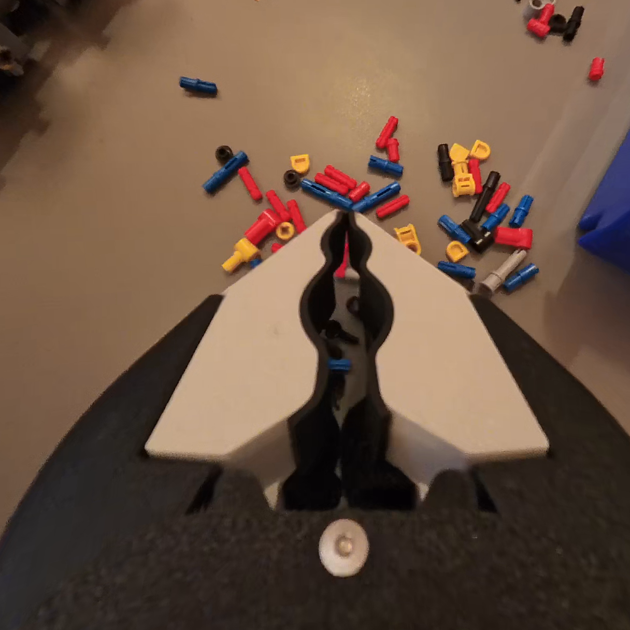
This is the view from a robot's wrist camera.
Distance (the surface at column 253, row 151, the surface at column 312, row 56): 5.4 cm
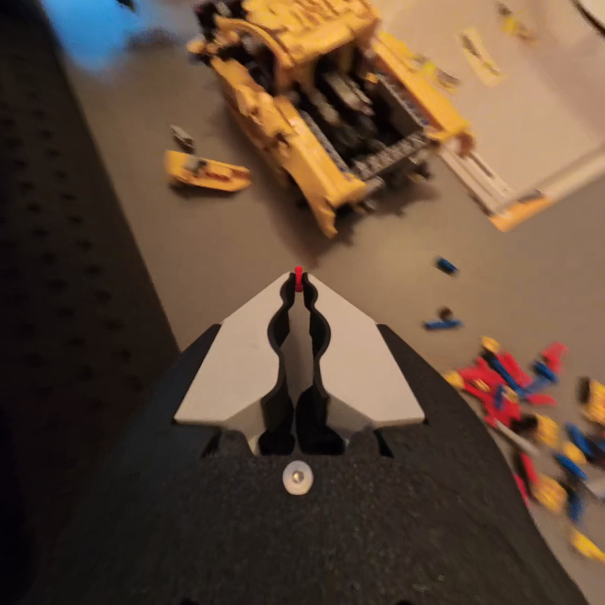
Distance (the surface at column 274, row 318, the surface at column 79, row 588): 7.4 cm
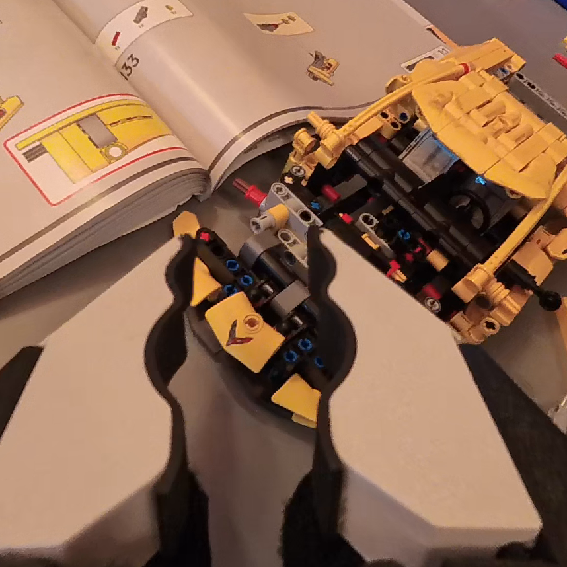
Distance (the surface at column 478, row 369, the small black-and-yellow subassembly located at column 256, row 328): 9.7 cm
